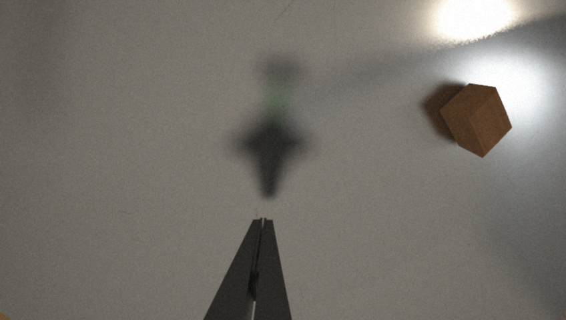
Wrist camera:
Which is closer: the spot at pixel (x=332, y=192), the cube at (x=476, y=118)?
A. the cube at (x=476, y=118)
B. the spot at pixel (x=332, y=192)
A
Estimate how far from the lens the spot at pixel (x=272, y=129) is.
A. 13.7 cm
B. 29.5 cm
C. 6.4 cm
D. 3.0 cm
A
How far does the spot at pixel (x=157, y=201) sit from the cube at (x=476, y=118)?
A. 17.7 cm
B. 10.8 cm
A
What's the range from the camera to the spot at pixel (x=404, y=261)?
A. 16.5 cm
B. 8.7 cm
C. 31.2 cm
D. 59.3 cm
A
For this image, determine the depth of the spot at pixel (x=103, y=51).
A. 12.2 cm
B. 26.7 cm
C. 58.6 cm
D. 128.4 cm
A
What's the distance between the spot at pixel (x=332, y=192) and the spot at pixel (x=272, y=129)?
A. 4.7 cm
B. 9.3 cm
C. 18.5 cm
A
Out of the spot at pixel (x=157, y=201) and the spot at pixel (x=269, y=35), which is closer in?
A. the spot at pixel (x=269, y=35)
B. the spot at pixel (x=157, y=201)
A
What's the distance to the spot at pixel (x=80, y=121) from the camera position?
A. 13.4 cm
B. 8.8 cm
C. 20.4 cm
A
